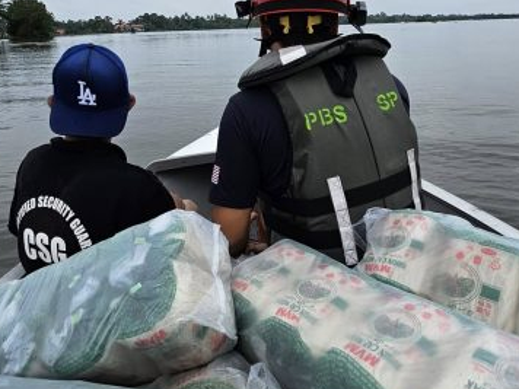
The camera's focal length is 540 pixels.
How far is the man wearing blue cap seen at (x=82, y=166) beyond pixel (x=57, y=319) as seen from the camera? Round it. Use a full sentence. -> With pixel (x=57, y=319) set to zero depth, the man wearing blue cap seen at (x=82, y=166) sits at 30 cm.
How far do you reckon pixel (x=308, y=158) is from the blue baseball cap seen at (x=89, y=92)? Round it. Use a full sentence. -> Taking depth into account, pixel (x=308, y=158) and the blue baseball cap seen at (x=89, y=92) are 52 cm apart.
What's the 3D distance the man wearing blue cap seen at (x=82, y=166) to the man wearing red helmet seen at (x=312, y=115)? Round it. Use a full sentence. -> The direct distance between the man wearing blue cap seen at (x=82, y=166) and the man wearing red helmet seen at (x=312, y=115) works out to 52 cm.
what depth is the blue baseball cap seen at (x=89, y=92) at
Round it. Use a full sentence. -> The camera's distance to the blue baseball cap seen at (x=89, y=92) comes out to 123 cm.
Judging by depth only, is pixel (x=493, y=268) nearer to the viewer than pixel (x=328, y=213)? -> Yes
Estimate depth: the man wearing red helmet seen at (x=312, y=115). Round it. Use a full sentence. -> Seen from the camera, the man wearing red helmet seen at (x=312, y=115) lies at a depth of 122 cm.
